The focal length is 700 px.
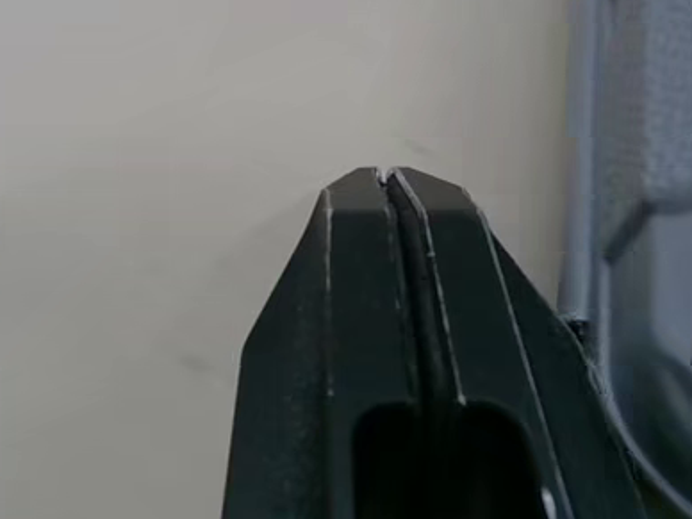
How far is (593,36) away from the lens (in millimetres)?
94

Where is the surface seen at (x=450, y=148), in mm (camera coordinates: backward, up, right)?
(-100, 16, 15)

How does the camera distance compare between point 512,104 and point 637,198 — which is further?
point 512,104

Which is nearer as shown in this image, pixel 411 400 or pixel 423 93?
pixel 411 400

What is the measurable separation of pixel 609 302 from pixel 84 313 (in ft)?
0.252

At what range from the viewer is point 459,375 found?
6.1cm

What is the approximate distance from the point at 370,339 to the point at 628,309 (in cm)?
2.8

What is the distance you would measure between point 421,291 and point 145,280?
5.5cm

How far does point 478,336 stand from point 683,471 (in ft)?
0.081

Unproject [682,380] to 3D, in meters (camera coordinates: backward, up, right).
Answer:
(-0.066, -0.011, 0.032)

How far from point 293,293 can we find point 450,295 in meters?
0.015

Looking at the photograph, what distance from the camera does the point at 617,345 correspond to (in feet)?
0.231

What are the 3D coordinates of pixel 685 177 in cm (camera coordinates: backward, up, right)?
(-7.3, 0.9, 3.6)

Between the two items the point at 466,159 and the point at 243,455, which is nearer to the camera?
the point at 243,455

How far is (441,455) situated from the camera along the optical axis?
6.2 cm

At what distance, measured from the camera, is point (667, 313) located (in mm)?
68

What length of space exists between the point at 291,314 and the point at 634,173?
41 mm

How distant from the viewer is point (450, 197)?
7.5 centimetres

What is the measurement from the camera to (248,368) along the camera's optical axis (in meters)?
0.063

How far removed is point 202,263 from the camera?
0.351 feet

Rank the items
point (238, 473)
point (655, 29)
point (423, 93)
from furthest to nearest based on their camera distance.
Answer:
point (423, 93) → point (655, 29) → point (238, 473)

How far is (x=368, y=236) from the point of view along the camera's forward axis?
0.071 metres

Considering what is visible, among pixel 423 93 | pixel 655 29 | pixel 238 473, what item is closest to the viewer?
pixel 238 473
